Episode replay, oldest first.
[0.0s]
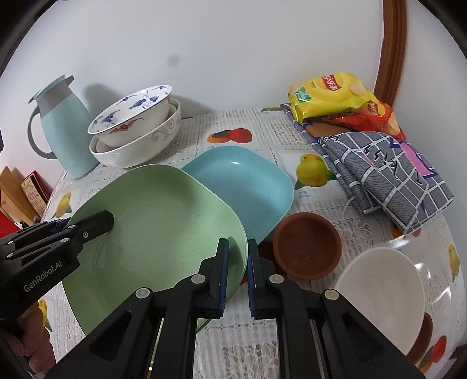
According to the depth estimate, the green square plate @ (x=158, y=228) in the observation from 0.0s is 6in from the camera.
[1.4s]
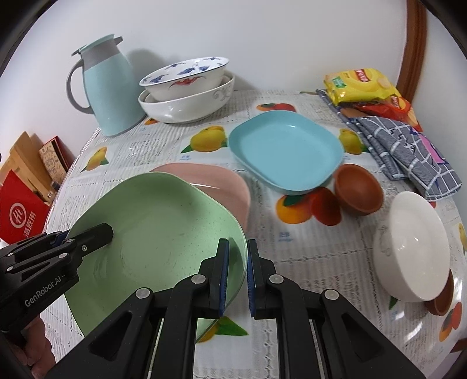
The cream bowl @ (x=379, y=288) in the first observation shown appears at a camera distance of 5in.
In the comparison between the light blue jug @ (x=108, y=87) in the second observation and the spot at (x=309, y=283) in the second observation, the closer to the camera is the spot at (x=309, y=283) in the second observation.
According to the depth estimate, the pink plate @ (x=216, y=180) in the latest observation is 8in from the camera.
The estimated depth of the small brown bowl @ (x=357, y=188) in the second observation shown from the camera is 8in.
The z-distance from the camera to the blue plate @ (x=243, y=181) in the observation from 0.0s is 9in.
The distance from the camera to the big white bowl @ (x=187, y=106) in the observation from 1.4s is 10in.
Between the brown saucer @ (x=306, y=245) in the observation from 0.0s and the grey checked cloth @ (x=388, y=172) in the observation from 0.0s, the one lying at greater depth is the grey checked cloth.
